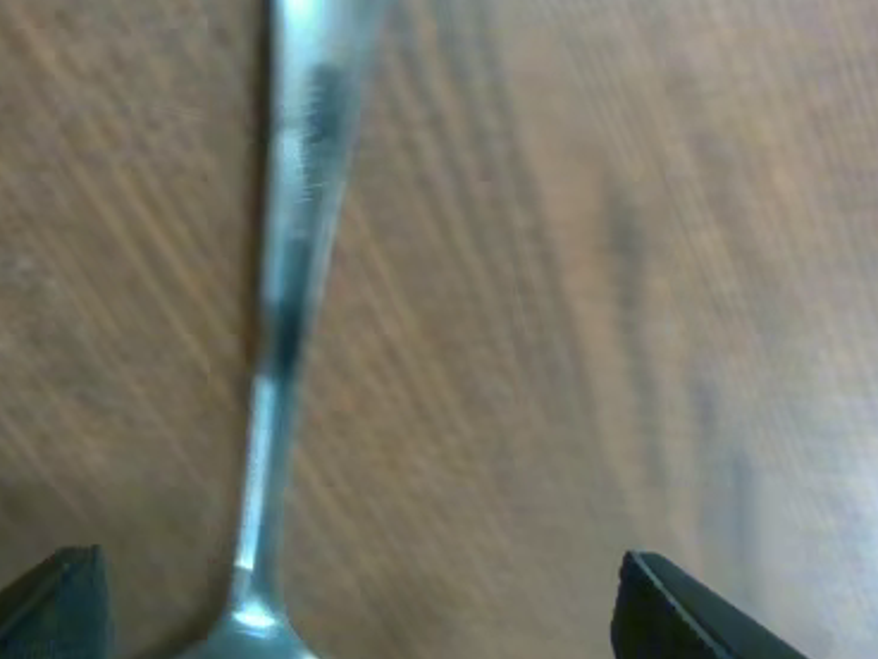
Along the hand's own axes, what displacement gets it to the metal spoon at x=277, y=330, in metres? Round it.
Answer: left by 0.01 m, then up by 0.02 m, then forward by 0.04 m
